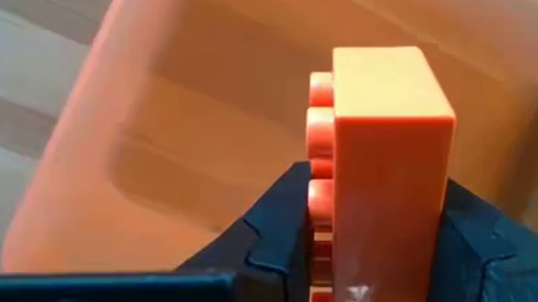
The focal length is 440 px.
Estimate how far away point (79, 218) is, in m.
0.162
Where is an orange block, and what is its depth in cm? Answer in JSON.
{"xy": [383, 172], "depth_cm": 7.3}
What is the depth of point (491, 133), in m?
0.210
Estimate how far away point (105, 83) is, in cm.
15.9
